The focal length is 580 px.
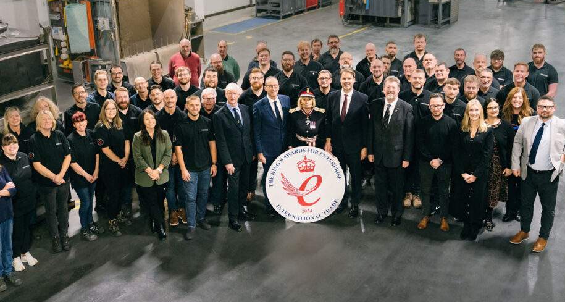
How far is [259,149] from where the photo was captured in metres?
7.75

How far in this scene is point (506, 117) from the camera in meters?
7.56

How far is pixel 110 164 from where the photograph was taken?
7.38m

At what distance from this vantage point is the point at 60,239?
24.1ft

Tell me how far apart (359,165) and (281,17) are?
1527 centimetres

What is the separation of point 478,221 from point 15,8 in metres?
12.9

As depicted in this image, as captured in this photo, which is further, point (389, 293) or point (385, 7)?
point (385, 7)

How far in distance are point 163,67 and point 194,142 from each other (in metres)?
7.38

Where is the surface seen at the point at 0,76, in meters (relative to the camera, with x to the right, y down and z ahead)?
(-3.88, -1.02, 7.97)

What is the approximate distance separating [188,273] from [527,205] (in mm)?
4142

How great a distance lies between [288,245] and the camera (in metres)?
7.36

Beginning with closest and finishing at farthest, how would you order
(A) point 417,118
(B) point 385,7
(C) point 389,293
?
(C) point 389,293 < (A) point 417,118 < (B) point 385,7

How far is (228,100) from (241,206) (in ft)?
5.08

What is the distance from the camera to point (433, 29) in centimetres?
2031

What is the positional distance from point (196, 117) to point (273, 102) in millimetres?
1065

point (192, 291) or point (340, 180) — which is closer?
point (192, 291)

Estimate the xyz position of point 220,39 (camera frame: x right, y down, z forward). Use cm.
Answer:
(-205, -366, 1910)

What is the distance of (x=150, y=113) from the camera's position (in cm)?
698

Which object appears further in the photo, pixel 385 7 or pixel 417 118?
pixel 385 7

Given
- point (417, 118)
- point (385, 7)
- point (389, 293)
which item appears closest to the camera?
point (389, 293)

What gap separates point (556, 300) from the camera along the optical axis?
6227 millimetres

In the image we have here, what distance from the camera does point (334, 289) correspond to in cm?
649

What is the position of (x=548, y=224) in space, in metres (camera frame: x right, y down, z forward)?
(3.17, 0.88, 6.98)
